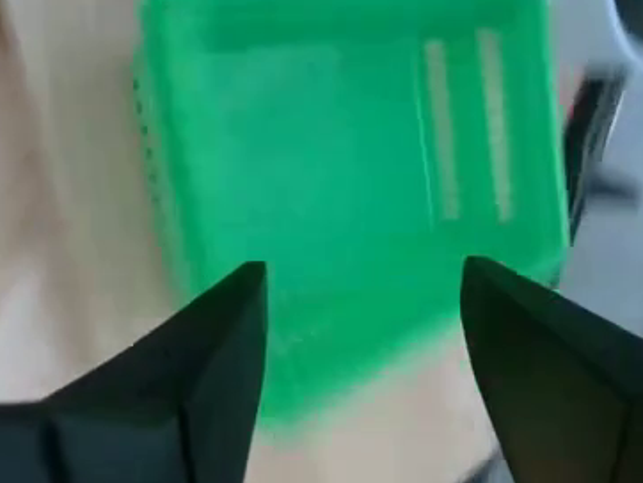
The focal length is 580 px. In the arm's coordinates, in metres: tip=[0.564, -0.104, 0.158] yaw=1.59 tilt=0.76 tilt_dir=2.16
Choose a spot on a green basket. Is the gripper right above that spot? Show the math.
Green basket: pixel (350, 130)
Where the gripper would land: (117, 242)
Error right in the image: about 0.093 m
Error up in the image: about 0.045 m
Image right, in the arm's axes = (cos(yaw), sin(yaw)) = (cos(1.59), sin(1.59)) = (-0.019, 1.000)
Image up, in the arm's axes = (-sin(yaw), cos(yaw)) = (-1.000, -0.019)
Move = error right * image right + error up * image up = 0.093 * (-0.019, 1.000) + 0.045 * (-1.000, -0.019) = (-0.047, 0.092) m
Goal = tip + move = (0.564, -0.104) + (-0.047, 0.092) = (0.517, -0.012) m
Distance to move = sqrt((-0.047)^2 + 0.092^2) = 0.103 m
Lined up (within 0.02 m)? 0.103 >= 0.02, so no
